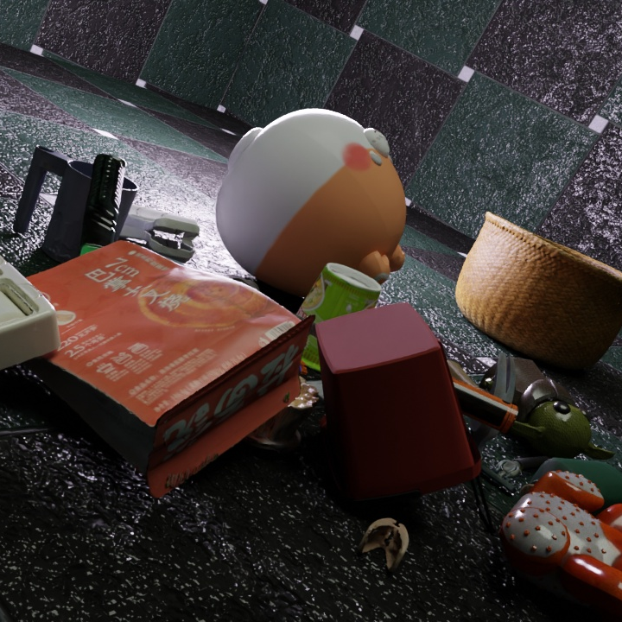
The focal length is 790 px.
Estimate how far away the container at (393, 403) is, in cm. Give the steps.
Edge pixels: (320, 323), (491, 530)
True size ≈ 22.8 cm
Size in pixels = √((491 − 320)² + (530 − 323)²) = 268 px
Distance from the camera = focal length × true size / size in pixels = 790 × 22.8 / 268 = 67.2 cm
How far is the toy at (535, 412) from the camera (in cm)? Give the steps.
Edge pixels: (469, 424), (613, 452)
True size ≈ 17.6 cm
Size in pixels = √((613 − 469)² + (452 − 424)²) = 147 px
Distance from the camera = focal length × true size / size in pixels = 790 × 17.6 / 147 = 94.6 cm
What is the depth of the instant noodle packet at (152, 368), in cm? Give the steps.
Edge pixels: (71, 260), (246, 437)
True size ≈ 19.0 cm
Size in pixels = √((246 − 71)² + (437 − 260)²) = 249 px
Distance from the camera = focal length × true size / size in pixels = 790 × 19.0 / 249 = 60.3 cm
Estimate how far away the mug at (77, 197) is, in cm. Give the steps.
Edge pixels: (22, 193), (122, 228)
True size ≈ 12.0 cm
Size in pixels = √((122 − 22)² + (228 − 193)²) = 106 px
Distance from the camera = focal length × true size / size in pixels = 790 × 12.0 / 106 = 89.4 cm
